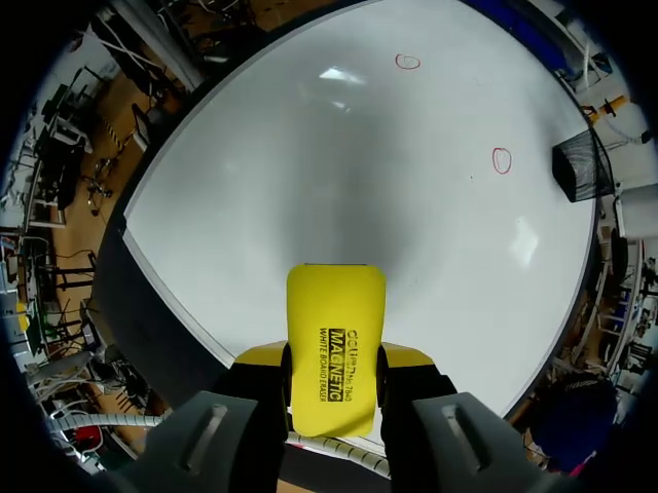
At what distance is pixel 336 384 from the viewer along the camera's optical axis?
8.9 cm

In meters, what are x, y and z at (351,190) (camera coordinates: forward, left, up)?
(0.175, -0.014, 0.051)

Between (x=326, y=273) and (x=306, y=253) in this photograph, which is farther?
(x=306, y=253)

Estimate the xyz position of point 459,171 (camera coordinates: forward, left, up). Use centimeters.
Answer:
(17.5, -12.1, 7.8)

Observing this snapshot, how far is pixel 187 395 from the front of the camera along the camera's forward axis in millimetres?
176

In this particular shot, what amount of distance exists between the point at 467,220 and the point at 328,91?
186 mm

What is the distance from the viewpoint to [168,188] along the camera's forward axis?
17.7 cm

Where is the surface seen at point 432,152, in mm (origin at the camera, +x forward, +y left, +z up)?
(175, -93, 94)

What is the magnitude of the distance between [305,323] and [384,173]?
0.461 ft

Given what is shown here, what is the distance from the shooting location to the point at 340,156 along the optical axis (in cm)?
17.6

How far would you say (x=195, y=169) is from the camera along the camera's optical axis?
177mm

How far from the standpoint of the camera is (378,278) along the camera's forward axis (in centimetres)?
9.8

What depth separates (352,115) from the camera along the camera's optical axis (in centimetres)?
17.6

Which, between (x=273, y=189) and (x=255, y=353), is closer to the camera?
(x=255, y=353)

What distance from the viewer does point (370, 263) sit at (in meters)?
0.175

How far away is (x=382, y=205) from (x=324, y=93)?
0.131 metres

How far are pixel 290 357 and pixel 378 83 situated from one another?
253 mm

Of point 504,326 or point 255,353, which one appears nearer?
point 255,353

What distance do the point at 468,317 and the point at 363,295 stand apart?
0.147 m

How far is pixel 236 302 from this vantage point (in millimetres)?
175

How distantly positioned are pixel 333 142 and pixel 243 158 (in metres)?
0.085
